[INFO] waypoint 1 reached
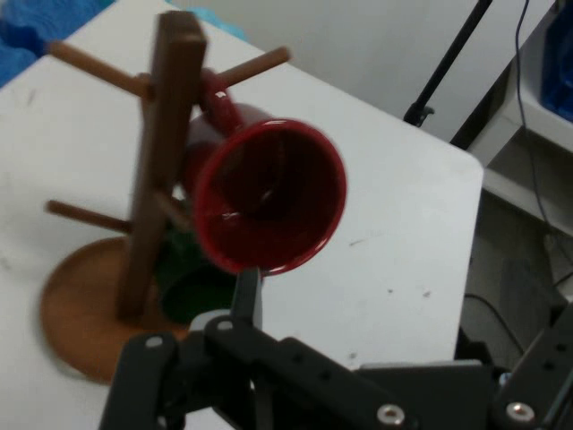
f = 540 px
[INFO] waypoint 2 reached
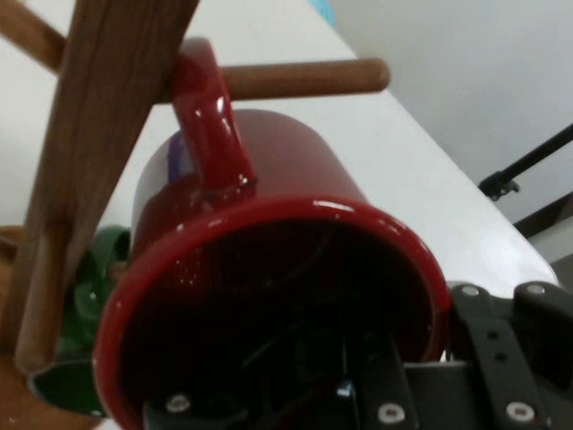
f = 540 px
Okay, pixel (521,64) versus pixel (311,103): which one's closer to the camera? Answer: Pixel (311,103)
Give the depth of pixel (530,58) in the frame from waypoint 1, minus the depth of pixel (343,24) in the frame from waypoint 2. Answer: 15.9 centimeters
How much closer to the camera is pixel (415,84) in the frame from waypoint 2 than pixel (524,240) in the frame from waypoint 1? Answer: 65.2 centimeters
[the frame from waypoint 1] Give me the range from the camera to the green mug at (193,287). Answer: ~43.4 centimeters
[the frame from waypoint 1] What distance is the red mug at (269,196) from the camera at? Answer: ~37.3 centimeters
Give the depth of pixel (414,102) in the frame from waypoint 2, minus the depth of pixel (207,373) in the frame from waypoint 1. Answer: 86.1 centimeters
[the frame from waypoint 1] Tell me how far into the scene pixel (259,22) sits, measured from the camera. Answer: ~109.5 centimeters
